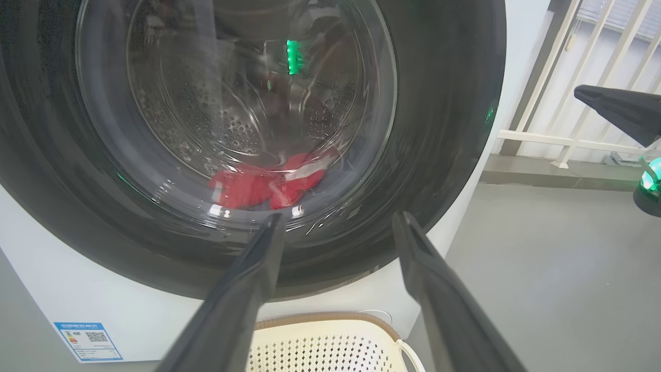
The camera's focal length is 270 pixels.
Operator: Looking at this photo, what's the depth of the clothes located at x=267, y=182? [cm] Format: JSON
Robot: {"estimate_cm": 39.4}
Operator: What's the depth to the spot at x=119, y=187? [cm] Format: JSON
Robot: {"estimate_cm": 29.1}
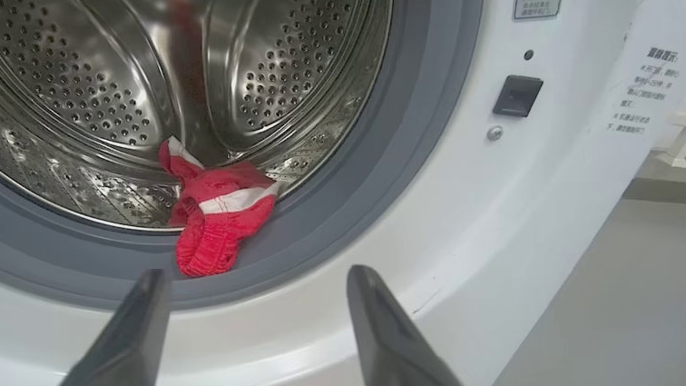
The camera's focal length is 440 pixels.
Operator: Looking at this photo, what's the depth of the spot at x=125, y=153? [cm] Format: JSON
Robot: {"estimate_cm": 58.3}
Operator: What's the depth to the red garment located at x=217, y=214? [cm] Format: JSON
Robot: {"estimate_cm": 30.9}
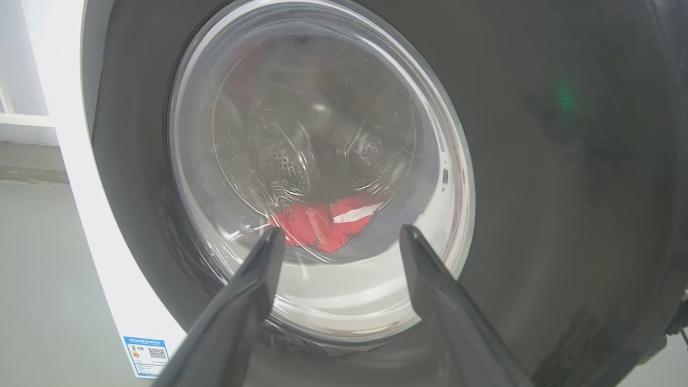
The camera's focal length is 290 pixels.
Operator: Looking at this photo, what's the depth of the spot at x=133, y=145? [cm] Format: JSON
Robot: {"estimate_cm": 30.6}
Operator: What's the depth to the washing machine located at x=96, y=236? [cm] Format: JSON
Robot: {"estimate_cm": 37.0}
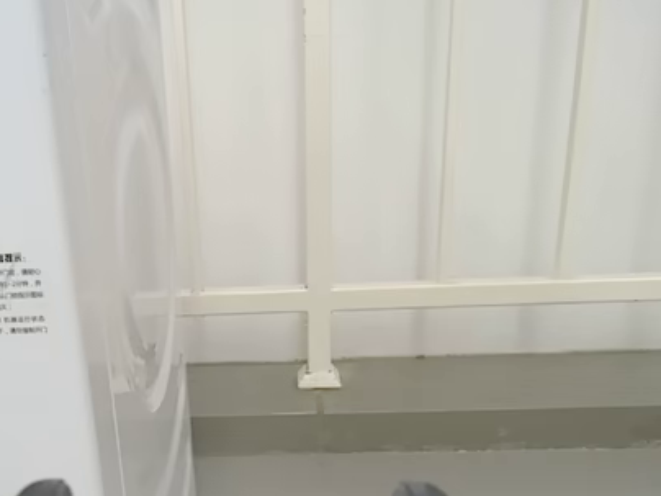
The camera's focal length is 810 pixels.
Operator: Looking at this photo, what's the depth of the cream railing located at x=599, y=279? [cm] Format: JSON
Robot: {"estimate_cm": 145.0}
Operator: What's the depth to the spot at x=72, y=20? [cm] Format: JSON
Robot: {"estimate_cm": 44.9}
